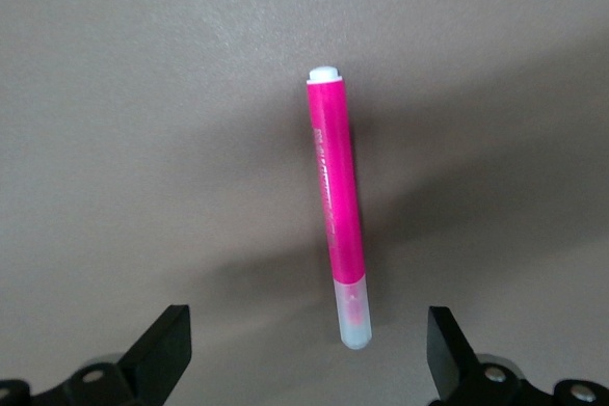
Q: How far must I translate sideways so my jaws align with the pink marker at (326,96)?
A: 0.7 cm right
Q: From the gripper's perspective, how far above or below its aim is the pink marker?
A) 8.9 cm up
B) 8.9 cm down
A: A
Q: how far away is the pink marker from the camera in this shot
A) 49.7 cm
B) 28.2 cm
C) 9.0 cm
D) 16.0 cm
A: D
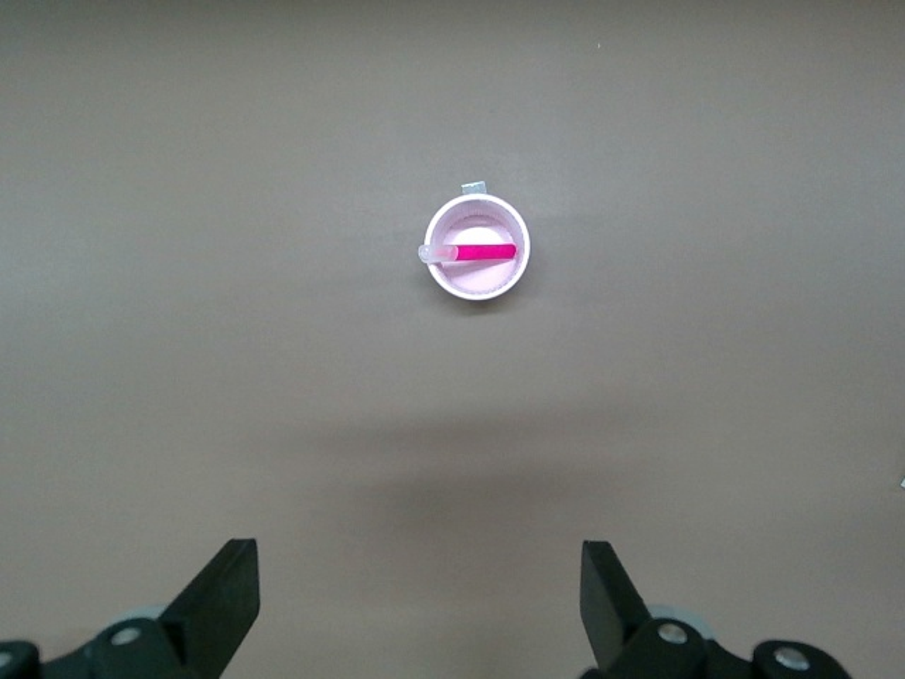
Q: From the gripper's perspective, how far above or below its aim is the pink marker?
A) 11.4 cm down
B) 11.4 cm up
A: B
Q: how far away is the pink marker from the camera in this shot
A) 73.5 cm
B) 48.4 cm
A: B
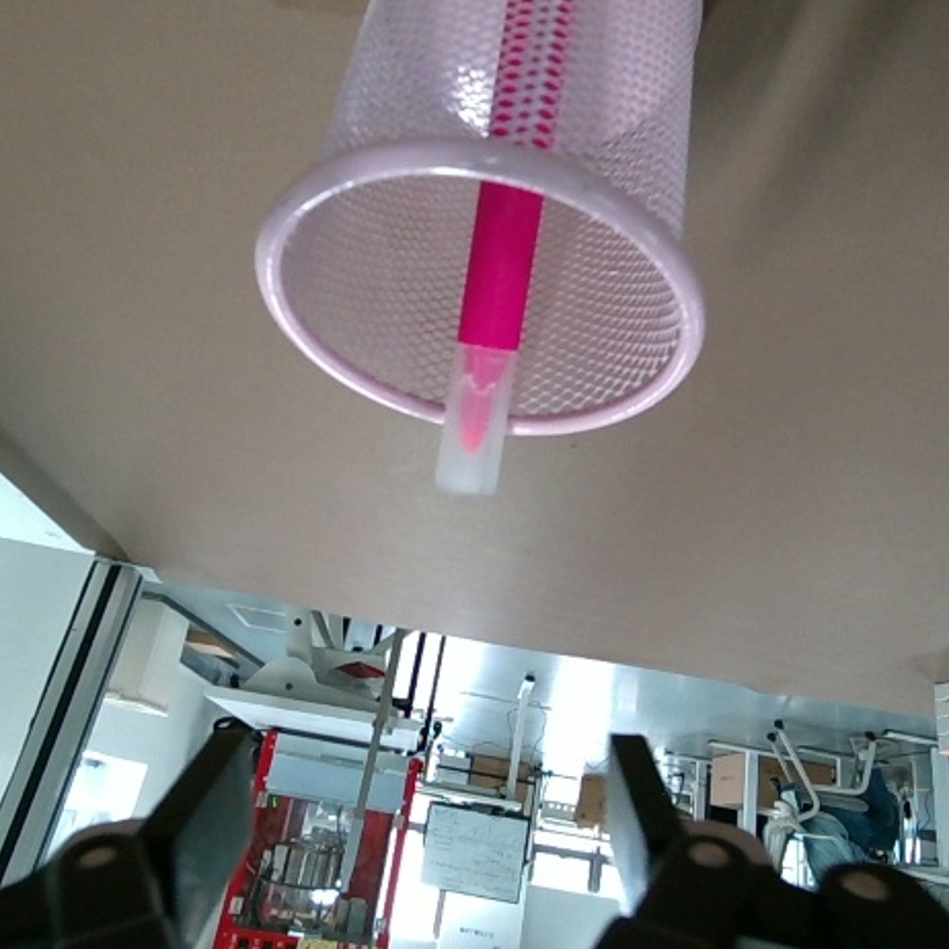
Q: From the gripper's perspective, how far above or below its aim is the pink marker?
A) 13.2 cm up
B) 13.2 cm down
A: A
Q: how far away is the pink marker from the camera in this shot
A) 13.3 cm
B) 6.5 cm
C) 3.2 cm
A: A
